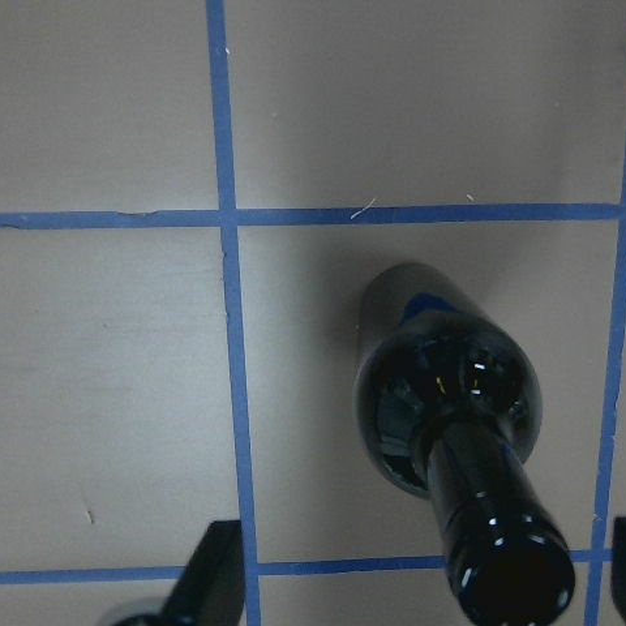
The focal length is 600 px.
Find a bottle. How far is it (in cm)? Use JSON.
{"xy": [446, 387], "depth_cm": 20.5}
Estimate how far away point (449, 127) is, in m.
0.349
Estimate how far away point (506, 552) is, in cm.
13.3
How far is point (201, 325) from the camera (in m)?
0.370
